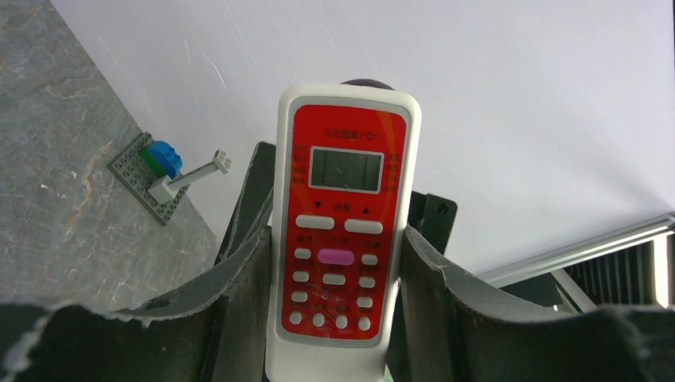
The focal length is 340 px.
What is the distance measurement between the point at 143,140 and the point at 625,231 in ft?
3.318

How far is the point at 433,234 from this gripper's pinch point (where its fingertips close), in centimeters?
8.4

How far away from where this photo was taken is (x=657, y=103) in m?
0.643

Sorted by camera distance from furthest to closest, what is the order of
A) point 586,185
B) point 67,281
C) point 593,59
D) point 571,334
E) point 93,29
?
point 586,185, point 593,59, point 93,29, point 67,281, point 571,334

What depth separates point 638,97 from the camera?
0.639 metres

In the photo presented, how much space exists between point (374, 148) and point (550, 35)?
0.636 metres

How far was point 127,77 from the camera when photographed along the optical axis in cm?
60.8

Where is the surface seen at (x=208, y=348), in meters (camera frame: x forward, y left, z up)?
(0.072, 0.028, -0.034)

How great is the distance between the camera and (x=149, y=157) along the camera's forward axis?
579mm

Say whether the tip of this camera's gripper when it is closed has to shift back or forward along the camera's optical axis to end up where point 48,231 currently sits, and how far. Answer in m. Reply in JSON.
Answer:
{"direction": "forward", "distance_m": 0.248}

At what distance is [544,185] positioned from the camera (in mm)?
719

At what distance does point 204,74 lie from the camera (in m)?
0.621

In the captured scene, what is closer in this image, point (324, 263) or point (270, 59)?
point (324, 263)

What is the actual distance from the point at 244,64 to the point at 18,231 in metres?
0.408

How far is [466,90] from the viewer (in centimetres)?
63.6

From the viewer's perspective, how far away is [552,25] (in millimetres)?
588

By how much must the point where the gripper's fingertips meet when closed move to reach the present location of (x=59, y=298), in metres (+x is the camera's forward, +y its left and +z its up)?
(0.232, 0.317, -0.101)

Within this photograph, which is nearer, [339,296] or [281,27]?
[339,296]

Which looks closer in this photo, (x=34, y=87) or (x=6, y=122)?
(x=6, y=122)

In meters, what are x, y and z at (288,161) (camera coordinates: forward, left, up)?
(0.133, 0.021, 0.012)

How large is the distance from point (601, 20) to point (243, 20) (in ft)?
2.017

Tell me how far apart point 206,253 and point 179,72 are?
1.127 ft

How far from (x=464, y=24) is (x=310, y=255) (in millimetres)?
593

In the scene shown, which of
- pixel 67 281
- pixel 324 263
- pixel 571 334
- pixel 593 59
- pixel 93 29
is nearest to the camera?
pixel 571 334

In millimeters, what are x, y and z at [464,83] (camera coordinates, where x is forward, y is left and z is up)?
(632, -225, 200)

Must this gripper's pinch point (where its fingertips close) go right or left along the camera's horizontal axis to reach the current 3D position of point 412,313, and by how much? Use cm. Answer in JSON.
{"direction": "right", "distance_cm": 2.8}

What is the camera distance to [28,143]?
0.413 m
